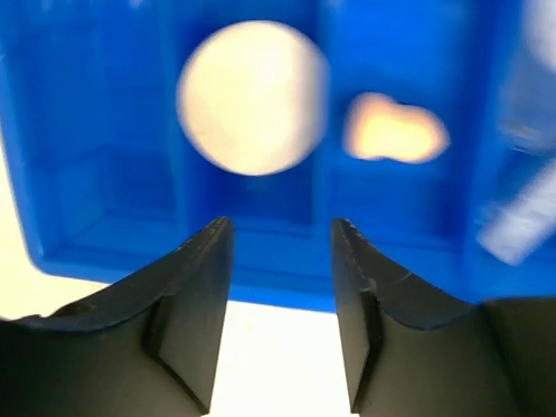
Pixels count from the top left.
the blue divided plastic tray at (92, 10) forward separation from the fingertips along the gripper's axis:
7.1 inches.
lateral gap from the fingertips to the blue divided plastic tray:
Left: 4.9 inches.
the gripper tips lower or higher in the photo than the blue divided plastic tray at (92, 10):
Lower.
